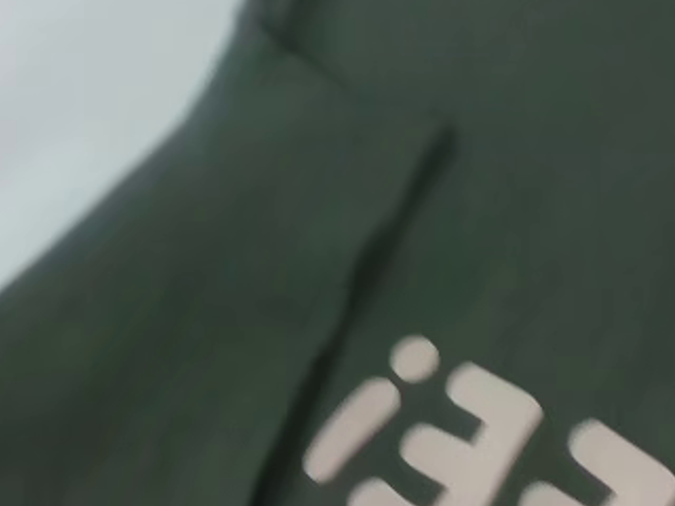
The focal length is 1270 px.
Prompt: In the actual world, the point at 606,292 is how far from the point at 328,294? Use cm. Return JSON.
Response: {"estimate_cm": 8.9}

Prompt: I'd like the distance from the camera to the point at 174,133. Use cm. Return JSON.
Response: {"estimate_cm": 45.6}

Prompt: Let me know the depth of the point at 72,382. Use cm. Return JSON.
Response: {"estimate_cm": 42.0}

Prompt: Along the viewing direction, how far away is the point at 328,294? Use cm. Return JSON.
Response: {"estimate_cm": 39.0}

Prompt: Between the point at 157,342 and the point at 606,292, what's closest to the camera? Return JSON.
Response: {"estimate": "point at 606,292"}

